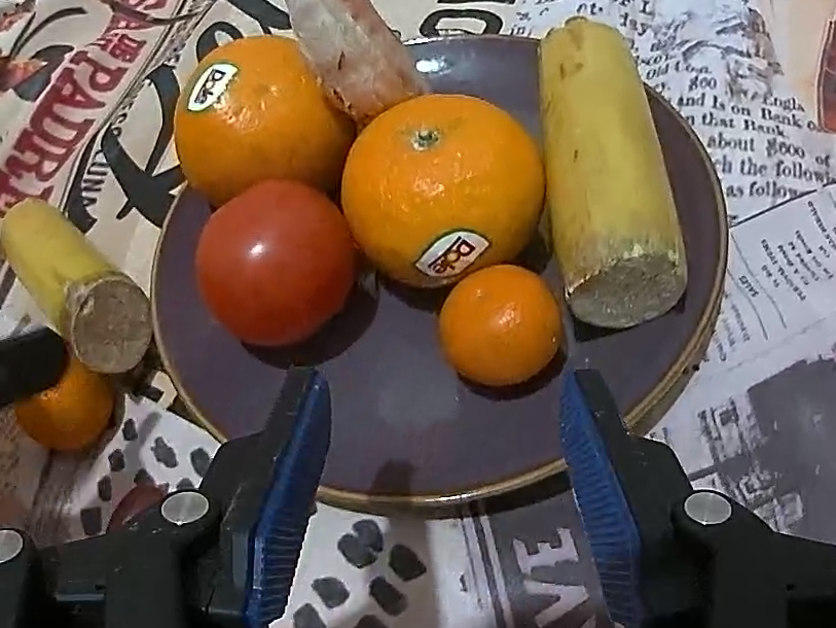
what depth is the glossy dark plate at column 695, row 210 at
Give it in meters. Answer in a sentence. Along the camera's viewing axis, the glossy dark plate at column 695, row 210 is 0.190 meters out.
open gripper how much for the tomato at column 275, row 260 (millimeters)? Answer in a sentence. Side to side, the width of the tomato at column 275, row 260 is about 50 millimeters.
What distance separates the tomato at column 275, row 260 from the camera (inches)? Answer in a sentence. In this image, the depth of the tomato at column 275, row 260 is roughly 6.8 inches.
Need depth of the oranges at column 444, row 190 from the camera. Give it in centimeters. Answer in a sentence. The oranges at column 444, row 190 has a depth from the camera of 17.4 centimeters.
